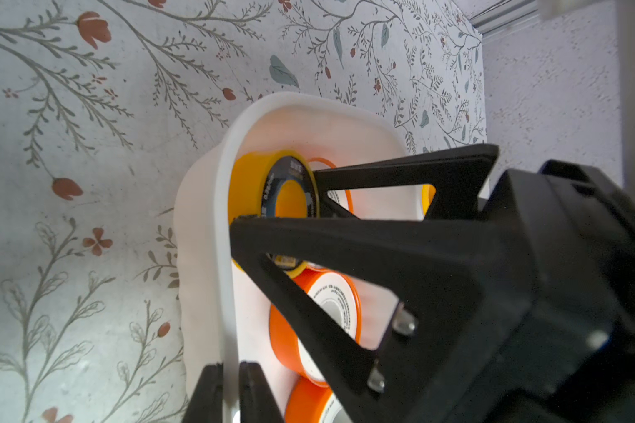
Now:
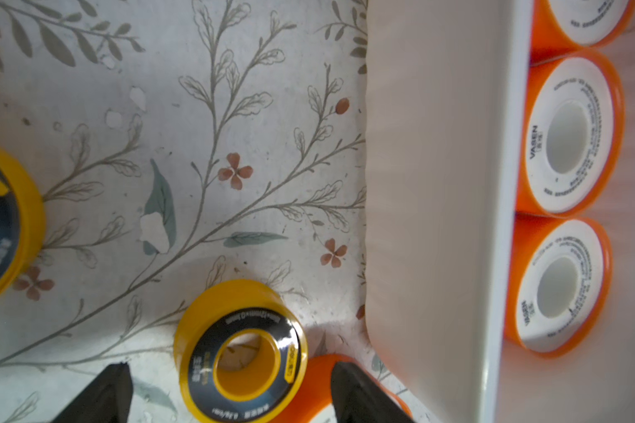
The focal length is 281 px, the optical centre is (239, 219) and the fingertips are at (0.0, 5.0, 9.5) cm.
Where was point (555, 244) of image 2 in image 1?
[335, 402]
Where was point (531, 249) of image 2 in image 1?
[320, 409]
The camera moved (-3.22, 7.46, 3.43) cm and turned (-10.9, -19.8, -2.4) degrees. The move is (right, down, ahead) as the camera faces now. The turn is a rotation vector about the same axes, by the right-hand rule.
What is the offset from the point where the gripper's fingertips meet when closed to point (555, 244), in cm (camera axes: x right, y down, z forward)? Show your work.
Same point in image 1: (335, 402)
Lens distortion: small, but non-square pixels can throw off triangulation
Depth by eye ≈ 14.0 cm
Right of the camera ≈ 15.9 cm
Down from the camera ≈ 1.1 cm
From the fingertips = (right, down, depth) − fingertips = (15.9, 1.1, 14.0) − (0.0, 5.0, 9.5) = (15.9, -3.9, 4.5) cm
Between the fingers? no
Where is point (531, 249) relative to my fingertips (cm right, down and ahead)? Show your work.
Same point in image 1: (320, 409)
Lens distortion: small, but non-square pixels can throw off triangulation
Depth by eye ≈ 13.5 cm
Right of the camera ≈ 14.2 cm
Down from the camera ≈ 1.3 cm
From the fingertips = (right, down, depth) − fingertips = (14.2, 1.3, 13.5) − (0.0, 5.0, 9.5) = (14.2, -3.7, 4.0) cm
Between the fingers? no
